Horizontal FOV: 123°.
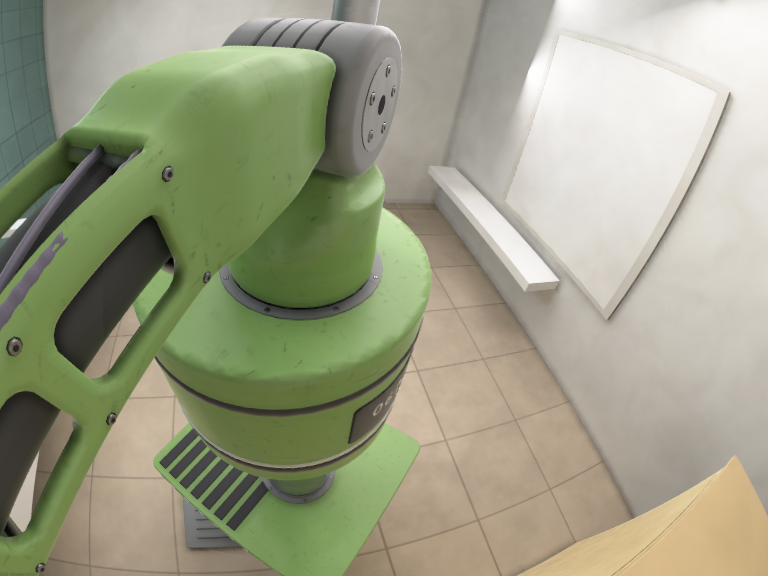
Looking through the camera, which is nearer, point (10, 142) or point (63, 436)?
point (63, 436)

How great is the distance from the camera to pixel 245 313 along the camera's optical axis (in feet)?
0.997

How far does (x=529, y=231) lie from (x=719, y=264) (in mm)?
1194

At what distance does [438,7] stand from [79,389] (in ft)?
9.260

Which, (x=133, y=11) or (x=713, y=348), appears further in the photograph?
(x=133, y=11)

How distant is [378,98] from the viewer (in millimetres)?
238

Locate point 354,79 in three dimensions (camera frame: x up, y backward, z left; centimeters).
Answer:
(12.8, -19.4, 1.8)

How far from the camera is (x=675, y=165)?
104.4cm

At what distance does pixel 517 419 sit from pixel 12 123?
3.400 meters

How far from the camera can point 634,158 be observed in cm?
123.7

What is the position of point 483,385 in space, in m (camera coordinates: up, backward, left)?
(-0.507, -1.770, -0.518)

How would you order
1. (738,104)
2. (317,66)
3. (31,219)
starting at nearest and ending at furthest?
(31,219), (317,66), (738,104)

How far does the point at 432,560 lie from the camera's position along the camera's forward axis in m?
1.085

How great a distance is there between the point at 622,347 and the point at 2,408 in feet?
6.085

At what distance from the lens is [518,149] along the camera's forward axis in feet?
6.639

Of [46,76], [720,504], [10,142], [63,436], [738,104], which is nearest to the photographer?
[720,504]

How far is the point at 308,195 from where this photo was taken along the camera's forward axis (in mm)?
268

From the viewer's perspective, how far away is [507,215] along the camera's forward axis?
2.217 m

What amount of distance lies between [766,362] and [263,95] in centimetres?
155.8

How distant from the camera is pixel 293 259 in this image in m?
0.281

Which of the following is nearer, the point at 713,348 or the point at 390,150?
the point at 713,348

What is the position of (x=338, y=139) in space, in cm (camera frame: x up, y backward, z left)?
(9.6, -21.7, 2.9)

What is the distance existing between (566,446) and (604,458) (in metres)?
0.245
